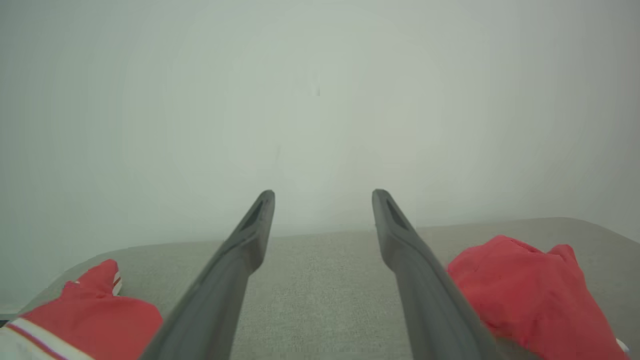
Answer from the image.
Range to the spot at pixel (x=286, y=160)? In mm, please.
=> 560 millimetres.
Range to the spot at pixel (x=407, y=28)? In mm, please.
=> 497 millimetres.
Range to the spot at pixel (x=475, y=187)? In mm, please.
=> 661 millimetres.
